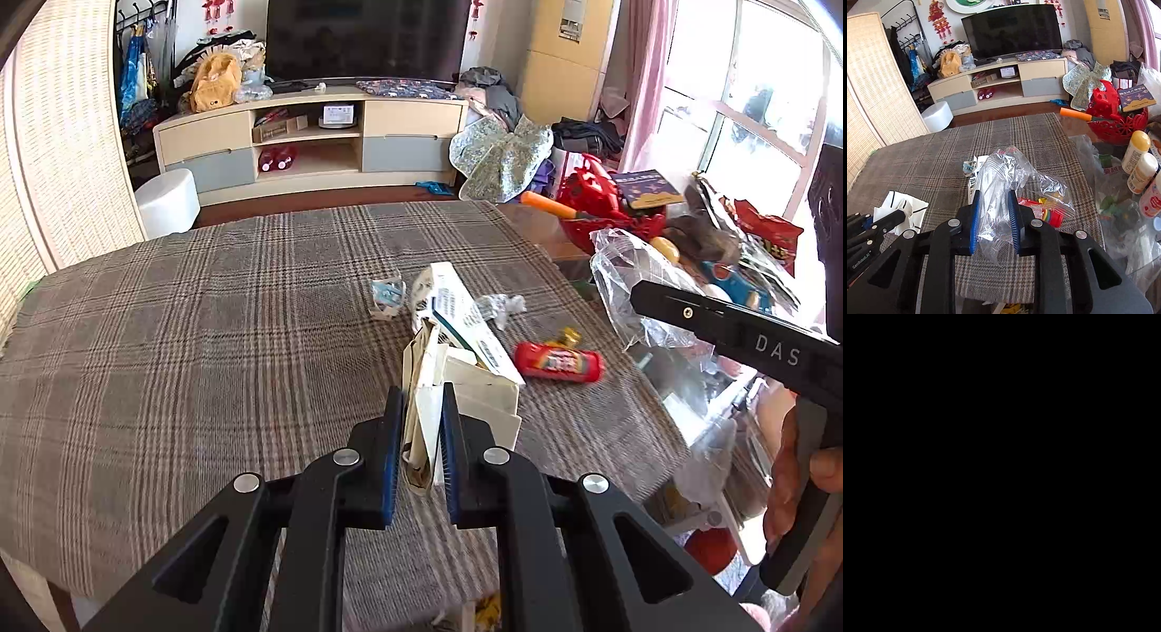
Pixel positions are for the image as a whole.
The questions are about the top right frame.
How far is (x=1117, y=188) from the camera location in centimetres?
32.6

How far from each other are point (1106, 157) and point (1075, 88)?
1.097 meters

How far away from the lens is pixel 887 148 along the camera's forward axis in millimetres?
627

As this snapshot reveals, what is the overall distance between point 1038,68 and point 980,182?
142.1 cm

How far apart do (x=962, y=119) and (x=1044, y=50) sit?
1265mm

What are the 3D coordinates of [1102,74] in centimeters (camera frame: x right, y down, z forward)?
(94.9, -77.5, 100.5)

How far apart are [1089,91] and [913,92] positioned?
218.1 cm

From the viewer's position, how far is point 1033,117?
0.509 metres

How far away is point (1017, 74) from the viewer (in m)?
1.331

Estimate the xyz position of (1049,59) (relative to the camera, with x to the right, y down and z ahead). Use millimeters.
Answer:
(441, -908, 1126)

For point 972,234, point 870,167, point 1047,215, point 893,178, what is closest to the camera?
point 972,234

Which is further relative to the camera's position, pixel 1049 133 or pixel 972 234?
pixel 1049 133

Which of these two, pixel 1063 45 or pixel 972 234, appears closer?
pixel 972 234

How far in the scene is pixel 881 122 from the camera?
29.90 inches

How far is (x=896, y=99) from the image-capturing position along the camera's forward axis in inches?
34.47

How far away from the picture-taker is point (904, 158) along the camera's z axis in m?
0.503

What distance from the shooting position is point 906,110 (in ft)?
3.284

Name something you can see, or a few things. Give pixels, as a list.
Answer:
- crumpled clear plastic bag (1001, 184)
